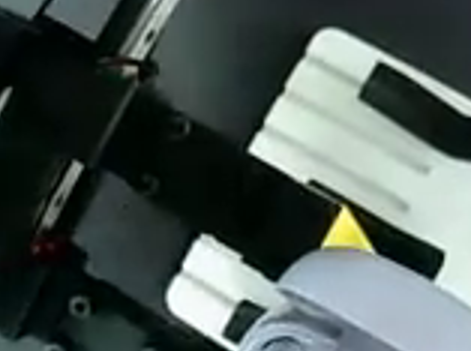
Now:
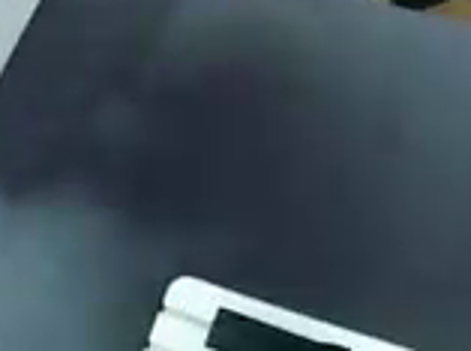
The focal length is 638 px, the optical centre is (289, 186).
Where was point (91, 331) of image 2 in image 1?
[220, 72]
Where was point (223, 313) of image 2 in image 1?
[383, 69]
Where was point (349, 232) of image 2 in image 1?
out of view
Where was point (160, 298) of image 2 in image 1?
[301, 48]
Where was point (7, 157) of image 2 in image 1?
out of view
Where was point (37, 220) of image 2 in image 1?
out of view
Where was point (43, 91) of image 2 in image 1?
out of view
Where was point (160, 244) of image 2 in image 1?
out of view
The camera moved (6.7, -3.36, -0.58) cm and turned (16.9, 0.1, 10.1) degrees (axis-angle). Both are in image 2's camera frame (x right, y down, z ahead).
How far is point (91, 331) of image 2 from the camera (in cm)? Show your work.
In image 1: (220, 72)
Lens distortion: too large to triangulate
Depth by eye: about 32.6 cm
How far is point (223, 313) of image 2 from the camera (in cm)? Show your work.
In image 1: (383, 69)
Lens distortion: small
Without the rotation = (383, 69) rotated by (-16.9, -0.1, -10.1) degrees = (375, 243)
Disparity in x = 375 - 223 = 152 px
Pixels from centre = 375 - 289 = 86 px
Depth = (focal length * move right - pixels from centre * move ahead) / disparity = (638 * 6.7 - 86 * (-0.58)) / 152 = (4274.6 - (-49.88)) / 152 = 4324.48 / 152 = 28.5 cm
